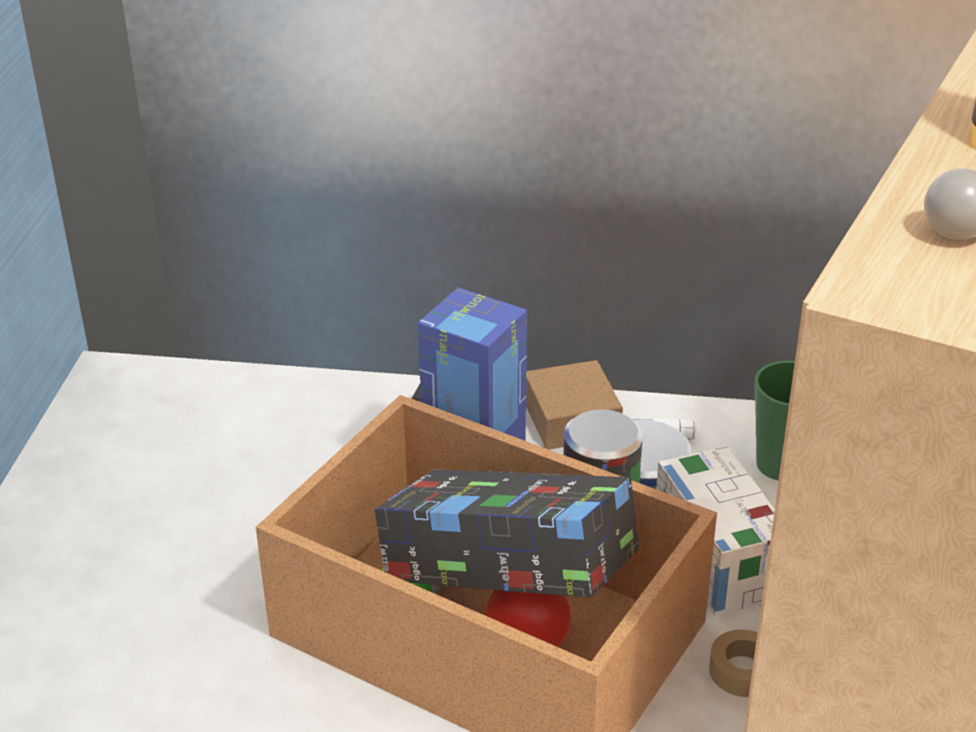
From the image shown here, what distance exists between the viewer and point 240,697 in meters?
1.18

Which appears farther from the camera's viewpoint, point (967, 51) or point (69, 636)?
point (69, 636)

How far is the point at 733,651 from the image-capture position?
121.0 cm

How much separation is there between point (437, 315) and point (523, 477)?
163 mm

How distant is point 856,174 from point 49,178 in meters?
0.86

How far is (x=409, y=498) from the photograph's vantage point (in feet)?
3.88

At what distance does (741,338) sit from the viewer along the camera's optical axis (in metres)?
1.81

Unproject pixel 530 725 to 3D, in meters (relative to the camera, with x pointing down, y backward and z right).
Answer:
(0.265, -1.108, 0.031)

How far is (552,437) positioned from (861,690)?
1.625 feet

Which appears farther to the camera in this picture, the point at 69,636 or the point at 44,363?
the point at 44,363

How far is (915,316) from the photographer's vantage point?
0.84 metres

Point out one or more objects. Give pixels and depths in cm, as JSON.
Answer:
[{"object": "ball", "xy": [952, 204], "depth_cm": 88.6}]

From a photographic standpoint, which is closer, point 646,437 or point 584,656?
point 584,656

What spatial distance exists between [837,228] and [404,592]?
2.699 feet

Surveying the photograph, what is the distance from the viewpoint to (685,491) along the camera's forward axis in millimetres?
1271

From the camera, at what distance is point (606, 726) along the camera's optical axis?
1094 mm

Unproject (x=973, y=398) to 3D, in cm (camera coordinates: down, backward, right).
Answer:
(1.8, -83.2, 26.9)

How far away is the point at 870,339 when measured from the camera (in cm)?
84.3
